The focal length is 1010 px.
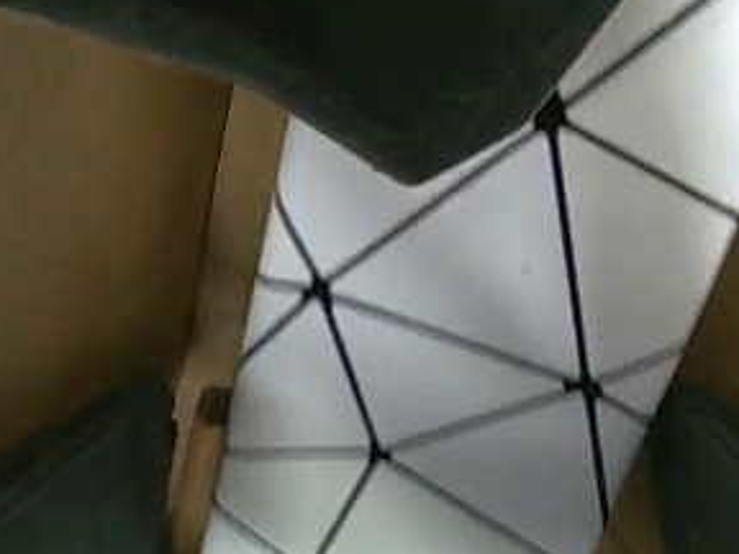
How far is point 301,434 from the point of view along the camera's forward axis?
0.126 m

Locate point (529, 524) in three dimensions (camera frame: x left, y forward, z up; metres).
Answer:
(-0.021, 0.130, -0.032)

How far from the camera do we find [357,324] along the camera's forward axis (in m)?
0.118

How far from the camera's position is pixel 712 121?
104 millimetres

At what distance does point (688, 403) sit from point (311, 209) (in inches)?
2.07

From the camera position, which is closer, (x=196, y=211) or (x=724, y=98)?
(x=724, y=98)

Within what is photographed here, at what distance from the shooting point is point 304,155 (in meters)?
0.109

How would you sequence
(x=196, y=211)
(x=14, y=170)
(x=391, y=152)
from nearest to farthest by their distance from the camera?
(x=391, y=152) → (x=14, y=170) → (x=196, y=211)

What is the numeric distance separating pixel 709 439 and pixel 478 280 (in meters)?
0.032

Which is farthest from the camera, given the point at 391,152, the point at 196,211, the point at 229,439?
the point at 196,211

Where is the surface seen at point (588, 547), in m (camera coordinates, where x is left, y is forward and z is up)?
(-0.029, 0.131, -0.036)

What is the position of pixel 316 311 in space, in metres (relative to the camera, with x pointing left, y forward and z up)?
(0.006, 0.118, -0.004)

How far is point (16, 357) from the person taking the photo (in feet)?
0.376

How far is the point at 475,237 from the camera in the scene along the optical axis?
11.2 centimetres

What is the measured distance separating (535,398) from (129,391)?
0.055 metres

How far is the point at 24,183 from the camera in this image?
0.103 metres

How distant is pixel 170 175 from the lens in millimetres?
139

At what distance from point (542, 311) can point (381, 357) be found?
0.020 meters

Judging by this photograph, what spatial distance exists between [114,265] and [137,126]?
0.062 ft

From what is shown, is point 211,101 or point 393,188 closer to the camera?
point 393,188

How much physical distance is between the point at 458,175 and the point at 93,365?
0.056 metres

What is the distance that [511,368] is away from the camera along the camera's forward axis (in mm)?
120
